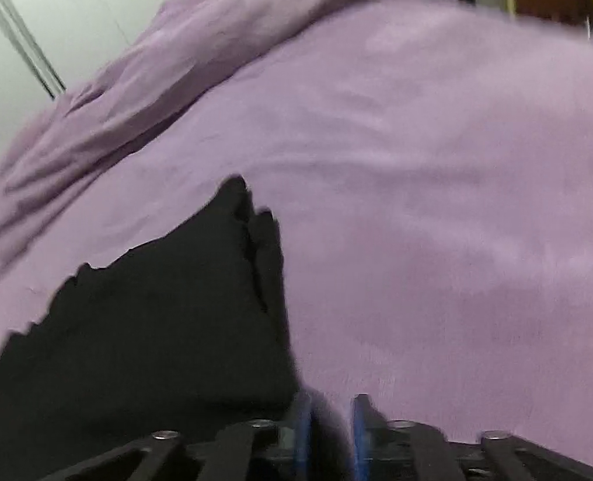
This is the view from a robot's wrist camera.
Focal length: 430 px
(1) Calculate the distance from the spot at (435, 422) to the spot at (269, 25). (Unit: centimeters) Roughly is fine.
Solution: Around 76 centimeters.
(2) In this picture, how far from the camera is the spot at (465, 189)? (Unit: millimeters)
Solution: Around 216 millimeters.
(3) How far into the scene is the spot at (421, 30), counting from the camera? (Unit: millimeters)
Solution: Around 467 millimeters.
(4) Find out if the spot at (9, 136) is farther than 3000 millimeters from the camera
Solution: No.
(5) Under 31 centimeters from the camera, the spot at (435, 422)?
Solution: Yes.
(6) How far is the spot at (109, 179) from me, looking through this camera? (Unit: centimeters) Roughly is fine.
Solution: Around 64 centimeters.
